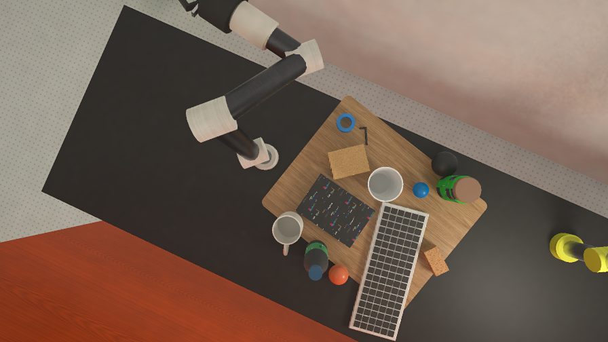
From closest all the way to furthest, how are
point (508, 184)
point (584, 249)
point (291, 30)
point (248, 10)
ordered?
point (248, 10)
point (584, 249)
point (508, 184)
point (291, 30)

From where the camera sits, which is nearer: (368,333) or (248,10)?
(248,10)

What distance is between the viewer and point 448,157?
927 mm

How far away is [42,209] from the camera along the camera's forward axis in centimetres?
172.8

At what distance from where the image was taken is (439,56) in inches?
43.98

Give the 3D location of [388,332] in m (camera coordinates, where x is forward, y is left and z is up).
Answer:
(0.975, -0.229, -0.436)

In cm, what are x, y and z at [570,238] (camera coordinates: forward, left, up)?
(94.0, -69.5, -17.6)

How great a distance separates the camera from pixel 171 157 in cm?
102.6

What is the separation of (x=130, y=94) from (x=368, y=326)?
931 millimetres

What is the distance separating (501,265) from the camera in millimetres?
981

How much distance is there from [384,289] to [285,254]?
29.1 centimetres

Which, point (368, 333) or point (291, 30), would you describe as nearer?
point (368, 333)

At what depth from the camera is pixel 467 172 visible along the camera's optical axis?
0.99 m

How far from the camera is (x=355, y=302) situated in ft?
3.24

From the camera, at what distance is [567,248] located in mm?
923

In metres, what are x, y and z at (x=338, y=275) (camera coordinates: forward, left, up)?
(0.947, -0.090, -0.276)

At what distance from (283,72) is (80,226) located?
111.8cm

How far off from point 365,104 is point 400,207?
796 millimetres

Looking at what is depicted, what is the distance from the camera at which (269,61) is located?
1.68m

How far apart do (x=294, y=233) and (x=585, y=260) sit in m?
0.71

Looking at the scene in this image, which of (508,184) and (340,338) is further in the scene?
(340,338)

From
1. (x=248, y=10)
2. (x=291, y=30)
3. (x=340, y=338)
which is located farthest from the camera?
(x=291, y=30)

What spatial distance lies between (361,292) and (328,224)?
0.21 m
